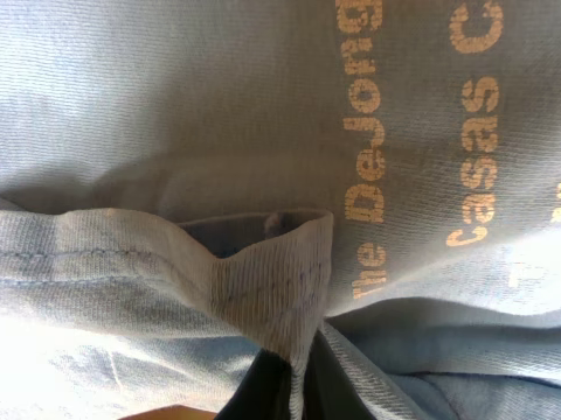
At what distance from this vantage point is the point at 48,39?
3.36 inches

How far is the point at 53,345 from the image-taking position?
0.131 metres

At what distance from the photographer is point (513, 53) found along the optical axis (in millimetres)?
61

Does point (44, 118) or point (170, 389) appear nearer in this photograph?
point (44, 118)

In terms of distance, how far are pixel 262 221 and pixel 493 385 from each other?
0.281 ft

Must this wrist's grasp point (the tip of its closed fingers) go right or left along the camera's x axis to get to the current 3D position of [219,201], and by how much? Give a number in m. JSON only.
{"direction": "left", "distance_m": 0.018}

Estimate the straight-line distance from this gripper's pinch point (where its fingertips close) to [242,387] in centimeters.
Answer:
3.3

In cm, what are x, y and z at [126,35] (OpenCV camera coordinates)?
(-3.2, -3.7, 8.1)

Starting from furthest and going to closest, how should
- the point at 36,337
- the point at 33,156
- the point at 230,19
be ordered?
the point at 36,337
the point at 33,156
the point at 230,19

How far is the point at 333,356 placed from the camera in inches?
2.95

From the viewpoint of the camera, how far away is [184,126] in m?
0.088

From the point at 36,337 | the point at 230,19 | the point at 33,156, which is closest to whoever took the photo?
the point at 230,19

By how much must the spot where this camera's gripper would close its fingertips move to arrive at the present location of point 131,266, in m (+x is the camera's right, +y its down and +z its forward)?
(-0.041, -0.020, 0.002)

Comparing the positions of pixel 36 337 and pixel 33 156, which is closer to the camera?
pixel 33 156

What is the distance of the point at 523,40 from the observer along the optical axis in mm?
59

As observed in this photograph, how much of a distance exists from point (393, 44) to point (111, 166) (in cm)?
7.2

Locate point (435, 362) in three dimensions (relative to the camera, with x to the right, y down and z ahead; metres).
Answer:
(0.046, 0.045, 0.109)

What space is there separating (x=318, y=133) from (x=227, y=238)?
3.4 cm

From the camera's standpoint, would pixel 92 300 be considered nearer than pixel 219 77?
No

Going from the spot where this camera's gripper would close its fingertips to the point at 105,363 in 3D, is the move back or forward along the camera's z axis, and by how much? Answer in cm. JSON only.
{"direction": "forward", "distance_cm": 3.4}

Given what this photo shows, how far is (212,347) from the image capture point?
10.8 centimetres

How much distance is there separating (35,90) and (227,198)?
52 mm

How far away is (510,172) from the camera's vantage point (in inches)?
2.63

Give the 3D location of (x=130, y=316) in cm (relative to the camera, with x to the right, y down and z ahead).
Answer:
(-4.0, 2.9, 10.3)

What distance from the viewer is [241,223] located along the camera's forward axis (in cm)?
9.1

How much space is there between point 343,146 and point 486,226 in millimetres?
33

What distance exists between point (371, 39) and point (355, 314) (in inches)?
2.88
